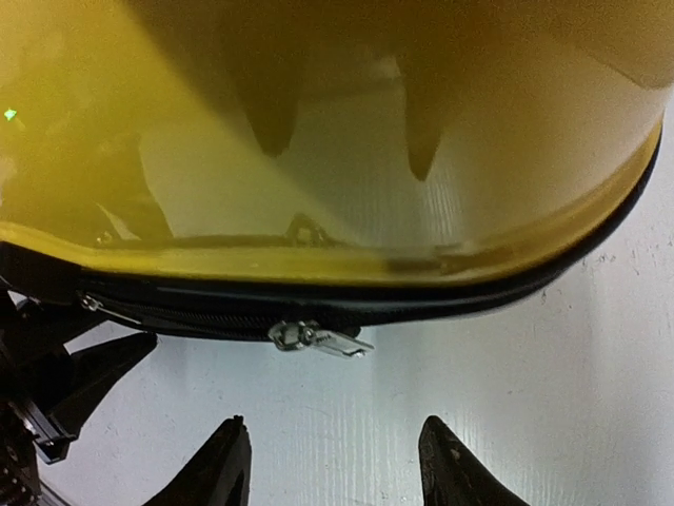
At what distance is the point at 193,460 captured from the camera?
0.07 m

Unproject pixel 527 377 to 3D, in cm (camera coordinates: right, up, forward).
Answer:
(10.9, -6.8, 17.2)

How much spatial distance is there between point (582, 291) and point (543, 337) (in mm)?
34

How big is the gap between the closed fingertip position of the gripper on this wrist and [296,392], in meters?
0.14

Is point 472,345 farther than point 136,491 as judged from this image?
No

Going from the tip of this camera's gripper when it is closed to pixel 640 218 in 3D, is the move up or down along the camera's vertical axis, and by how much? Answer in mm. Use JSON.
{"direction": "up", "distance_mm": 72}

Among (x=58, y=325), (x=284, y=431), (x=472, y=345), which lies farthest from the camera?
(x=284, y=431)

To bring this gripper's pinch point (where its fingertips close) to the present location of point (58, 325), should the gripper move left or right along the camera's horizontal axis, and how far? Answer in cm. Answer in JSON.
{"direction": "left", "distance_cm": 13.8}

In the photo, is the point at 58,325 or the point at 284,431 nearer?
the point at 58,325

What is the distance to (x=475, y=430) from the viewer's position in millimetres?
177

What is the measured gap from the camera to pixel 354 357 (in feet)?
0.71

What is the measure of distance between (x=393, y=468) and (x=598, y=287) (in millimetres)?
160

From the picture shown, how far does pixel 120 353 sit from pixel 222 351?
0.09 meters

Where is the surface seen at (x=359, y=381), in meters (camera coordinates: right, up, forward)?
(0.018, -0.077, 0.212)

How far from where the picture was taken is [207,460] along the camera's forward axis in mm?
70

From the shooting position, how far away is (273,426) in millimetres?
229

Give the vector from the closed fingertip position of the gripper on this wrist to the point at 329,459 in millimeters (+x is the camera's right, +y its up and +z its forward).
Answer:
(-1, -81, 115)

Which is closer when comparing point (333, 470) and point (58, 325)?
point (58, 325)

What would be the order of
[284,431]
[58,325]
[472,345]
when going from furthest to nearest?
[284,431] → [472,345] → [58,325]

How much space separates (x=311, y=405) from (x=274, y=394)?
29mm

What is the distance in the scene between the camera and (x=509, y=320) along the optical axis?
0.18 m

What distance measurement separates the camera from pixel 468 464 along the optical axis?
0.217ft

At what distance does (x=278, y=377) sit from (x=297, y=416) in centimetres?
3.0

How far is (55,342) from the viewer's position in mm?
147

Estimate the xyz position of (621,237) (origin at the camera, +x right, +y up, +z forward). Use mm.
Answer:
(167, 9, 161)

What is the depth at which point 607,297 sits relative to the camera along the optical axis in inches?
6.30

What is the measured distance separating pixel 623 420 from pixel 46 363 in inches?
13.38
